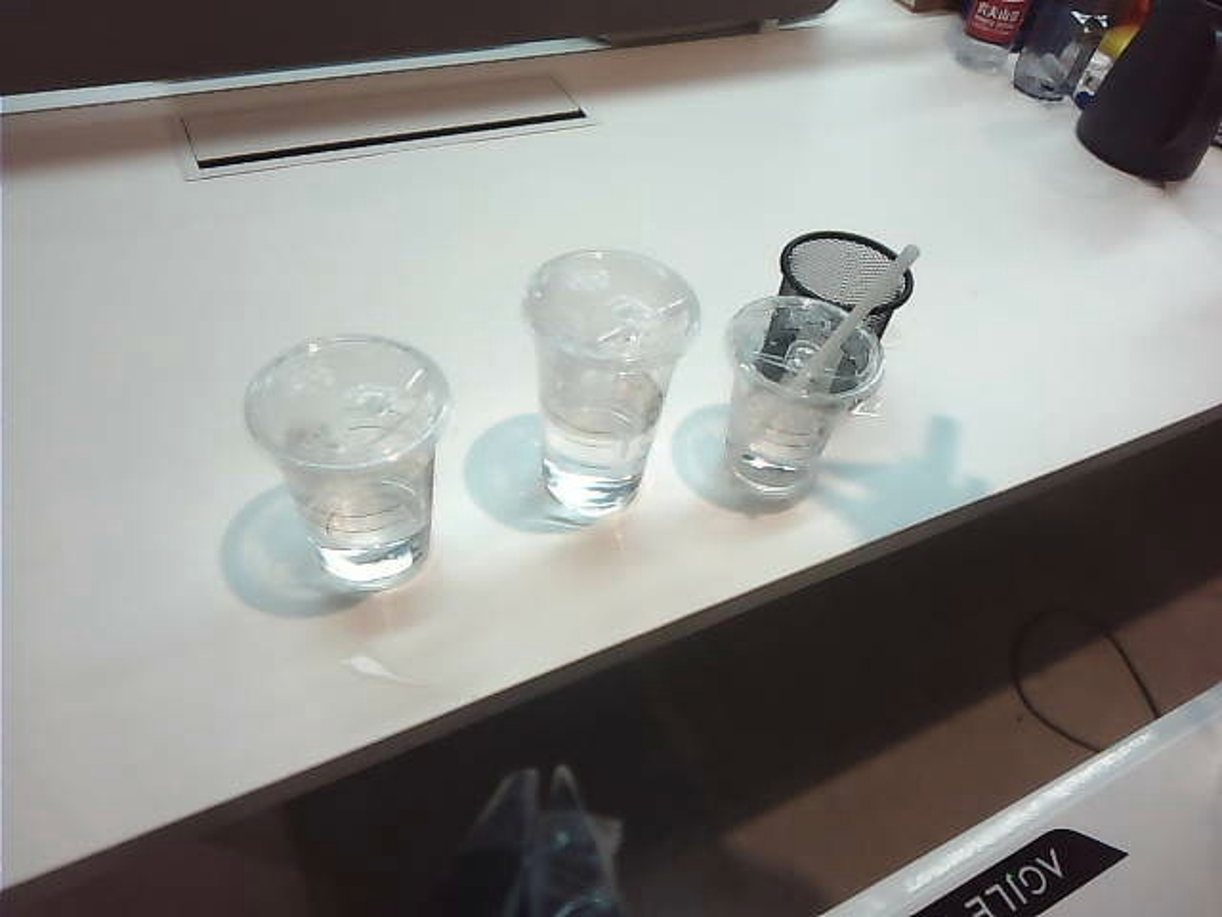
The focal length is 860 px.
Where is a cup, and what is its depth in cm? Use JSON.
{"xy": [346, 411], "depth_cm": 42.7}
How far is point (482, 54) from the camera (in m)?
0.968
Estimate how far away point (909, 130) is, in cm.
97.1
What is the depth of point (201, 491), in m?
0.532
